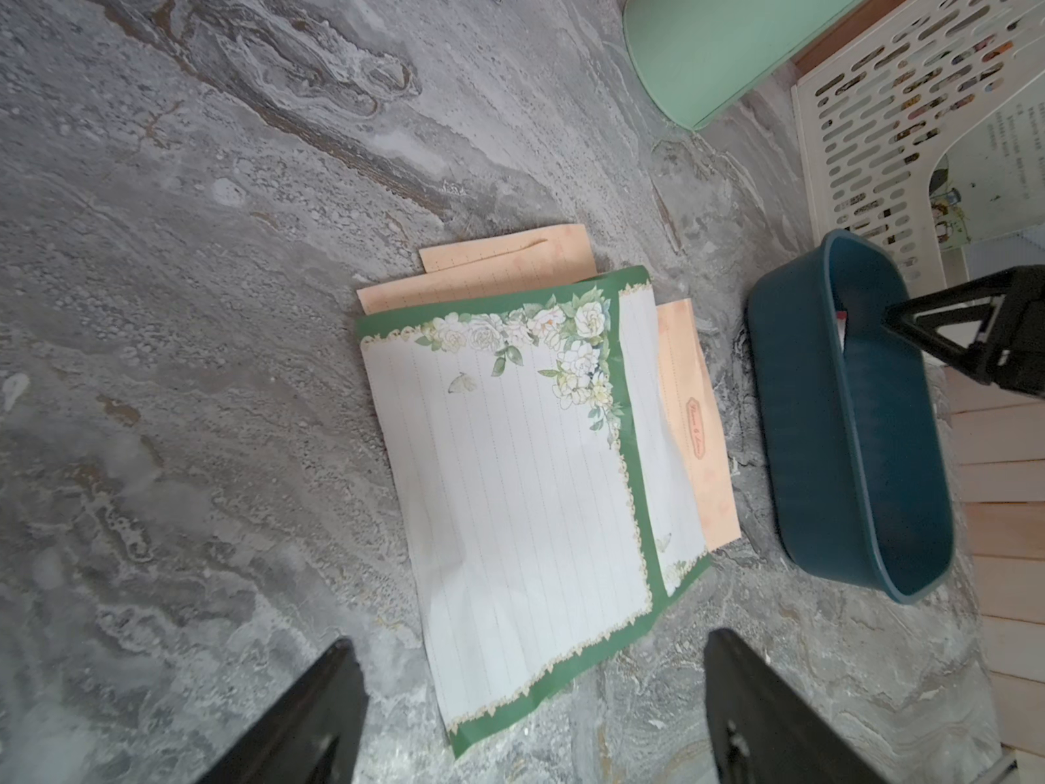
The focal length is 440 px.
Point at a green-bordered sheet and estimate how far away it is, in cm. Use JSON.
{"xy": [556, 540], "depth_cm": 20.1}
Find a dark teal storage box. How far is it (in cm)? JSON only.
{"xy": [861, 496], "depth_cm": 27.0}
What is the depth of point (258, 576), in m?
0.152
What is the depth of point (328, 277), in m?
0.180
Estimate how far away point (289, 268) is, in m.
0.172
